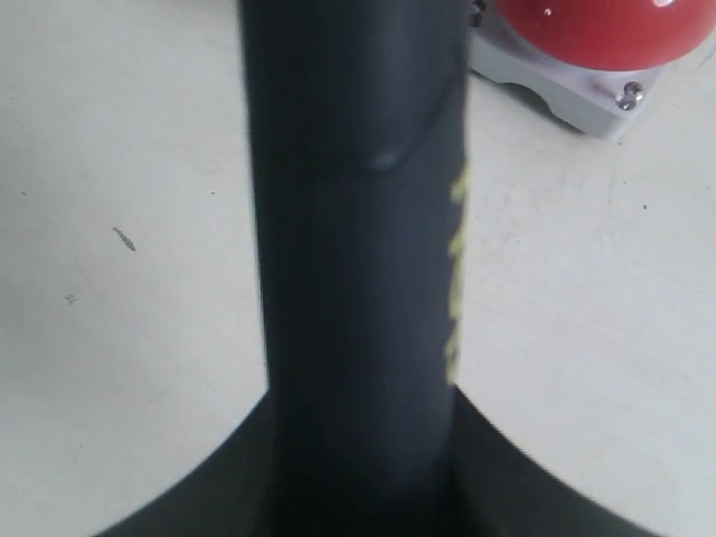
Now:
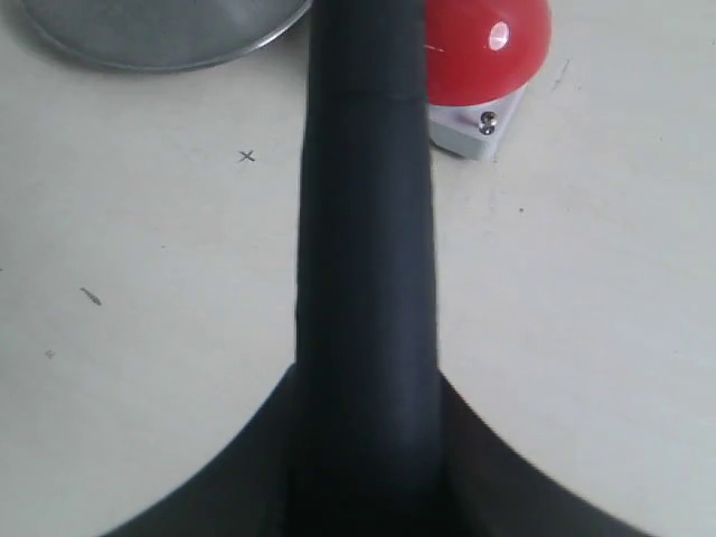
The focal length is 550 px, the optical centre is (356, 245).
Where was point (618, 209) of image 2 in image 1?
out of view
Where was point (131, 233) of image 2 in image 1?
[177, 171]
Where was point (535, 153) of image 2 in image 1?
[669, 142]
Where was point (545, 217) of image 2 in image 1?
[672, 221]
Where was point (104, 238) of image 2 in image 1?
[146, 173]
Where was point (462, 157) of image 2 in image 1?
[583, 133]
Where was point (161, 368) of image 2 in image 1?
[196, 334]
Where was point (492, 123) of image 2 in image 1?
[637, 97]
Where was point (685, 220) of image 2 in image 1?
out of view
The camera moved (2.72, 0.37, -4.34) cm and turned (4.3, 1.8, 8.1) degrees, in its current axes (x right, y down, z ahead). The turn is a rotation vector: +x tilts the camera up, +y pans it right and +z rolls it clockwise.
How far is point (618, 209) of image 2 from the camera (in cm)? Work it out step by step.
Match in image 1: out of view, so can't triangulate
Depth by eye ≈ 28.1 cm
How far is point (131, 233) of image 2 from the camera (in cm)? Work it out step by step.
Match in image 1: (177, 171)
Lens distortion: small
With the camera's turn undone = (177, 171) rotated by (-4.3, -1.8, -8.1) degrees = (153, 239)
Shift in x = 153 - 131 = 22 px
Pixels from centre = 153 - 356 = -203 px
Depth = (focal length · move right - pixels from centre · move ahead) / shift = (550 · 2.72 - (-203) · (-4.34)) / 22 = (1496 - 881.02) / 22 = 614.98 / 22 = 28.0 cm
